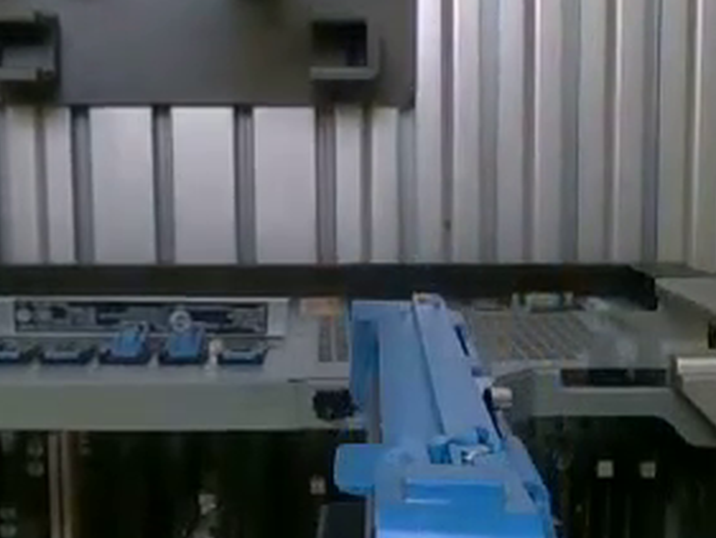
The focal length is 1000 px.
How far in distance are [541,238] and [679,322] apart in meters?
0.10

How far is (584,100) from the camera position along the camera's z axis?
48.1 centimetres

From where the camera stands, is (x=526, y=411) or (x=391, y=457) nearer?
(x=391, y=457)

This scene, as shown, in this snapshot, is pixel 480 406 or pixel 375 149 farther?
pixel 375 149

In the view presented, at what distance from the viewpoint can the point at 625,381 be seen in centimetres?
34.5

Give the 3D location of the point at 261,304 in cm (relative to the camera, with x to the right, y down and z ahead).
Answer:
(-4.6, 1.6, 47.1)

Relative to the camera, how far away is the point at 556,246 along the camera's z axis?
0.49 m

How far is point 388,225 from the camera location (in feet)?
1.60

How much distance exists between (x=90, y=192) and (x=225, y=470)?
14.9 cm

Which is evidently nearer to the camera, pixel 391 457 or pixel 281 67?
pixel 391 457

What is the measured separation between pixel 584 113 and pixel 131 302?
23.5cm

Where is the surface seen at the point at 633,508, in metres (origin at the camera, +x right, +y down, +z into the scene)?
(0.135, 0.117, 0.493)

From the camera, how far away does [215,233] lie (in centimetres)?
48.4

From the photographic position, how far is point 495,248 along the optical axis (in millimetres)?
490

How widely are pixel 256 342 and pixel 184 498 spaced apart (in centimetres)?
12.2

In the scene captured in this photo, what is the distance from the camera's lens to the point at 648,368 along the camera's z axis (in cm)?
34.4

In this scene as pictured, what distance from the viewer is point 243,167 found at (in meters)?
0.48
